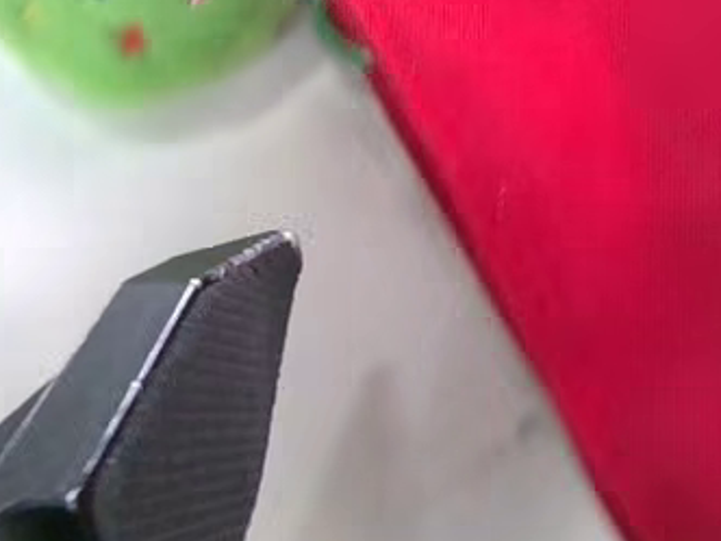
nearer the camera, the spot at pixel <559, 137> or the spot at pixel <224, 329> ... the spot at pixel <224, 329>
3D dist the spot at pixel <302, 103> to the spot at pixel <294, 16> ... 1.7 cm
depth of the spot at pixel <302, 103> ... 14.7 cm
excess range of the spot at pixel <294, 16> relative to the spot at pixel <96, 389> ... 8.3 cm
